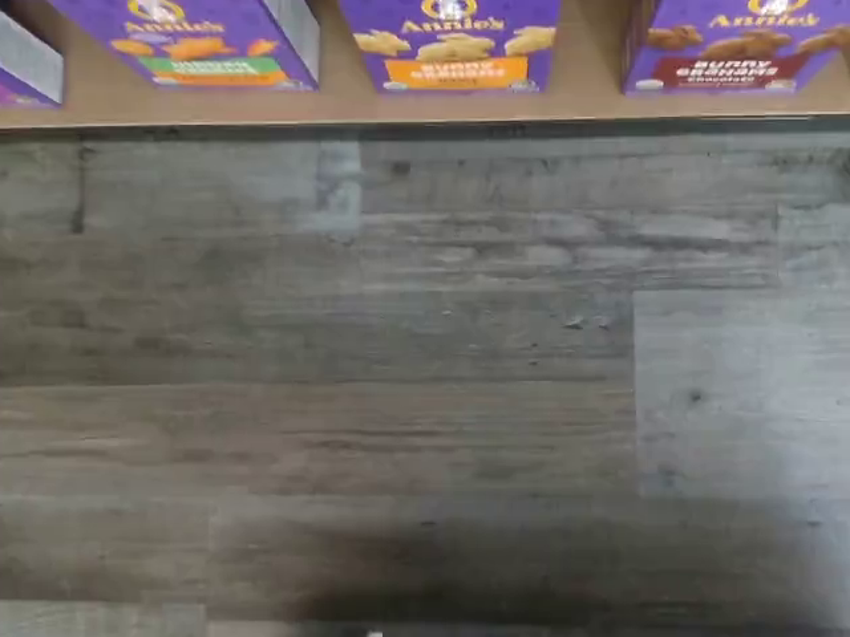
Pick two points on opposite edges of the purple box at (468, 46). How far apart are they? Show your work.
Actual size ≈ 13.6 cm
Endpoints: (357, 46), (553, 46)
Size in pixels = 553 − 357 = 196 px
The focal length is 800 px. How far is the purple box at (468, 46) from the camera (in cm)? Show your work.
Depth = focal length × actual size ÷ size in pixels = 800 × 13.6 ÷ 196 = 55.5 cm
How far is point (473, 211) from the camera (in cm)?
73.0
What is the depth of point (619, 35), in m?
0.657
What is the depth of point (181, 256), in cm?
74.9
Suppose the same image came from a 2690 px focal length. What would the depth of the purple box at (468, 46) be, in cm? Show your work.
Depth = focal length × actual size ÷ size in pixels = 2690 × 13.6 ÷ 196 = 186.7 cm
